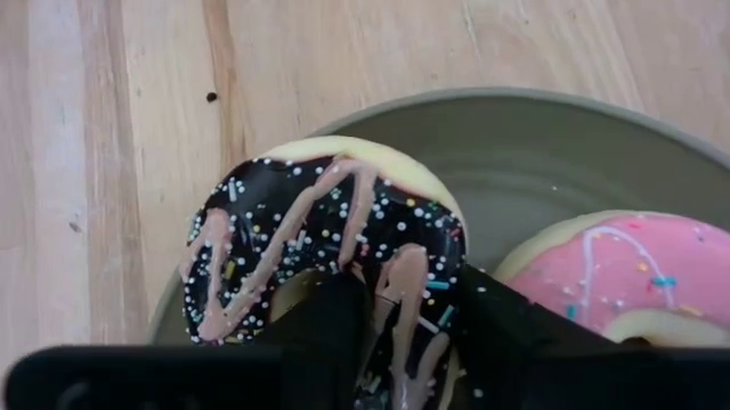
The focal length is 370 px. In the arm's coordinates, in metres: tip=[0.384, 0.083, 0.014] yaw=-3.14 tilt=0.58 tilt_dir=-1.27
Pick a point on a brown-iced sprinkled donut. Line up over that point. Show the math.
Brown-iced sprinkled donut: at (308, 228)
Going straight down, the gripper lands at: (402, 269)
Offset right in the picture: about -0.018 m
Offset up in the picture: about 0.009 m
Picture right, in the arm's axes = (cos(yaw), sin(yaw)) = (cos(-3.14), sin(-3.14)) = (-1.000, -0.002)
Picture up, in the arm's axes = (-sin(yaw), cos(yaw)) = (0.002, -1.000)
Move = offset right * picture right + offset up * picture up = -0.018 * (-1.000, -0.002) + 0.009 * (0.002, -1.000) = (0.018, -0.009) m
New position = tip + move = (0.384, 0.083) + (0.018, -0.009) = (0.402, 0.074) m
Length of the move = sqrt(0.018^2 + (-0.009)^2) = 0.02012 m
Already lined up (within 0.02 m)? 0.02012 >= 0.02, so no
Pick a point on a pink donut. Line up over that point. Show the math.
Pink donut: at (603, 273)
Going straight down, the gripper lands at: (402, 269)
Offset right in the picture: about 0.042 m
Offset up in the picture: about -0.001 m
Picture right, in the arm's axes = (cos(yaw), sin(yaw)) = (cos(-3.14), sin(-3.14)) = (-1.000, -0.002)
Picture up, in the arm's axes = (-sin(yaw), cos(yaw)) = (0.002, -1.000)
Move = offset right * picture right + offset up * picture up = 0.042 * (-1.000, -0.002) + (-0.001) * (0.002, -1.000) = (-0.042, 0.001) m
New position = tip + move = (0.384, 0.083) + (-0.042, 0.001) = (0.342, 0.084) m
Length of the move = sqrt((-0.042)^2 + 0.001^2) = 0.042 m
Already lined up (within 0.02 m)? 0.042 >= 0.02, so no
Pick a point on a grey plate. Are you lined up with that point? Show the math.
Grey plate: at (536, 160)
Going straight down, the gripper lands at: (402, 269)
Offset right in the picture: about 0.040 m
Offset up in the picture: about 0.034 m
Picture right, in the arm's axes = (cos(yaw), sin(yaw)) = (cos(-3.14), sin(-3.14)) = (-1.000, -0.002)
Picture up, in the arm's axes = (-sin(yaw), cos(yaw)) = (0.002, -1.000)
Move = offset right * picture right + offset up * picture up = 0.040 * (-1.000, -0.002) + 0.034 * (0.002, -1.000) = (-0.040, -0.034) m
New position = tip + move = (0.384, 0.083) + (-0.040, -0.034) = (0.344, 0.049) m
Length of the move = sqrt((-0.040)^2 + (-0.034)^2) = 0.052 m
Lined up (within 0.02 m)? 0.052 >= 0.02, so no
